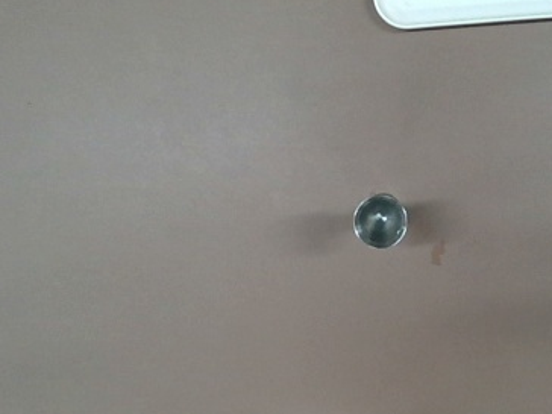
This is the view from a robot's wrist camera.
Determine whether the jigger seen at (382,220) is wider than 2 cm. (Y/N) Y
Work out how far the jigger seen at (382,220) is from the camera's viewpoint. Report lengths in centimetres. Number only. 53.2
